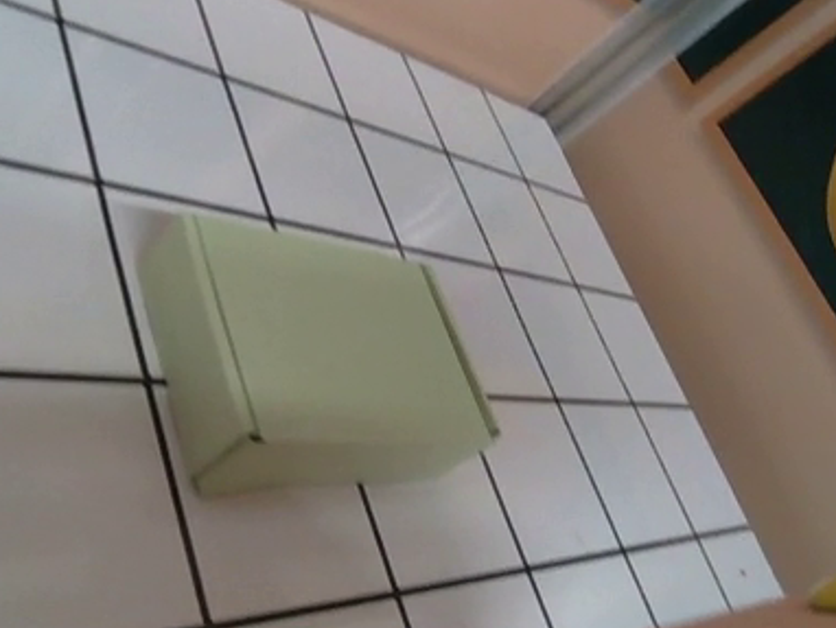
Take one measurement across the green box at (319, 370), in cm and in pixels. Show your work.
Physical span ≈ 11.1 cm
Opposite edges: (308, 237), (330, 485)
Span in pixels = √((330 - 308)² + (485 - 237)²) = 249 px
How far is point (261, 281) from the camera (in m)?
0.36
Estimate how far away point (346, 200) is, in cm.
50.7
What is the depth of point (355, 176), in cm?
52.7
